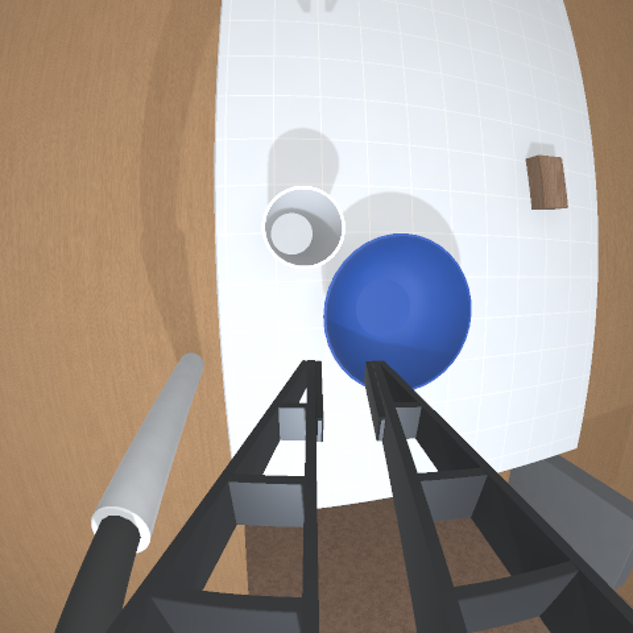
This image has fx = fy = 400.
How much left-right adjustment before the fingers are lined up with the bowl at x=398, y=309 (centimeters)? Right: 9.8 cm
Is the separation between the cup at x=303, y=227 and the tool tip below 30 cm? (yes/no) No
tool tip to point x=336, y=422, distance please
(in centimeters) 39.9 cm
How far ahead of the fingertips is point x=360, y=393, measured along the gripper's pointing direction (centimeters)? 31.9 cm
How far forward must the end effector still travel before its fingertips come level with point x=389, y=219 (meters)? 0.379 m
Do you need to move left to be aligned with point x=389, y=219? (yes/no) No
